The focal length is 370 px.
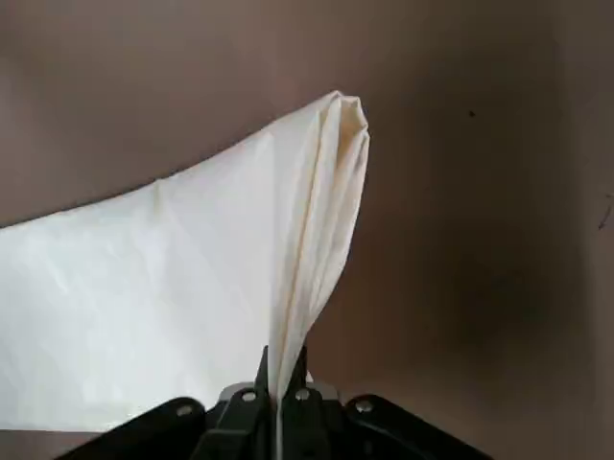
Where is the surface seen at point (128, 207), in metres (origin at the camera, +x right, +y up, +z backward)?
(-0.157, 0.021, -0.323)

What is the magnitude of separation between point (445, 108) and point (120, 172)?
27.2 centimetres

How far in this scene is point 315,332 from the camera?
0.969 ft

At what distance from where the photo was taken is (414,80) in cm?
23.7

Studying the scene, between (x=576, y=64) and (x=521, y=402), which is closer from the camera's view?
(x=576, y=64)

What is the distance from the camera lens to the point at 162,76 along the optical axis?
29.6 centimetres

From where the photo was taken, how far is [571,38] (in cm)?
20.7

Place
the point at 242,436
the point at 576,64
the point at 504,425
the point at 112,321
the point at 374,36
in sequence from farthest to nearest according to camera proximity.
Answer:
the point at 112,321
the point at 504,425
the point at 374,36
the point at 576,64
the point at 242,436

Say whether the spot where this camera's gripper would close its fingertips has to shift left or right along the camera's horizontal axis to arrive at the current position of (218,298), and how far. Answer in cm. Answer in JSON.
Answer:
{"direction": "left", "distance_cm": 6.4}

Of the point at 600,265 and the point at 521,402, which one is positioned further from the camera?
the point at 521,402

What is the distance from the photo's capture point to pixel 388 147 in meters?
0.250

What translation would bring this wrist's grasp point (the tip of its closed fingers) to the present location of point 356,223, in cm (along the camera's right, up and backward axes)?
(4.3, 6.0, -11.2)

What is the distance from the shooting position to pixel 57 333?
372 millimetres

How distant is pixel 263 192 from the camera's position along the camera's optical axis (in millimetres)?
270

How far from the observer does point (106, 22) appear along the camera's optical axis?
0.303 metres

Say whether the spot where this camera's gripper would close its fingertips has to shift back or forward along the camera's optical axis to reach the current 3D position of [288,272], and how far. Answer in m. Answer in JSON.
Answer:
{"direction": "back", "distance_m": 0.027}

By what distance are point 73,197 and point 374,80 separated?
0.975ft

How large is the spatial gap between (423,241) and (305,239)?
149 millimetres

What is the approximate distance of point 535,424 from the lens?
25.4 centimetres

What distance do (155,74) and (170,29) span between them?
36 mm

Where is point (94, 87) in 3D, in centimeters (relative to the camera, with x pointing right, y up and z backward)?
(-18.6, 12.5, -32.0)

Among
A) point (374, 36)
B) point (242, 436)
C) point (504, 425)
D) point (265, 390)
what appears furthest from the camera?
point (504, 425)

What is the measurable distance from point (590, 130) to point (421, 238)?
11.3cm

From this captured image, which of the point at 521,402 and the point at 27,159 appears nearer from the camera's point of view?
the point at 521,402

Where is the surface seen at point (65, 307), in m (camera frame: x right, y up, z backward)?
(-0.239, -0.074, -0.362)

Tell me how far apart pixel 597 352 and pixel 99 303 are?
15.59 inches

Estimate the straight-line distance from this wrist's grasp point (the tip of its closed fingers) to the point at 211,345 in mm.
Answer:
172
